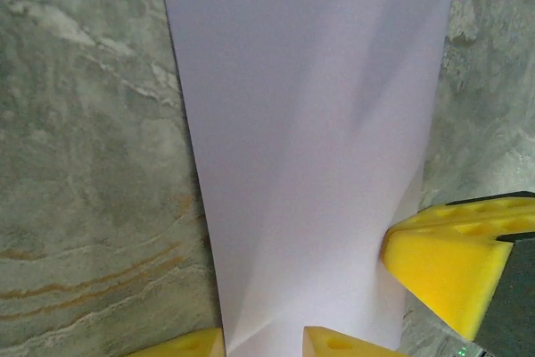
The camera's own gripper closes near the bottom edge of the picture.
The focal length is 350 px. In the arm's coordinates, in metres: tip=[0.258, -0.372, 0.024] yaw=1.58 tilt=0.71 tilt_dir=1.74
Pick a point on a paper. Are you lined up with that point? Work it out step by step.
Paper: at (308, 95)
Going straight down, the gripper lands at: (242, 331)
Offset right in the image ≈ 0.022 m
Offset up in the image ≈ 0.063 m
Image right, in the arm's axes = (cos(yaw), sin(yaw)) = (cos(1.58), sin(1.58)) = (-0.009, 1.000)
Image up, in the arm's axes = (-sin(yaw), cos(yaw)) = (-1.000, -0.009)
Move = offset right · image right + offset up · image up = 0.022 · (-0.009, 1.000) + 0.063 · (-1.000, -0.009) = (-0.063, 0.021) m
Target = tip + move = (0.258, -0.372) + (-0.063, 0.021) = (0.195, -0.351) m
Length of the move = √((-0.063)² + 0.021²) = 0.066 m
Lined up (within 0.02 m)? 0.066 ≥ 0.02, so no
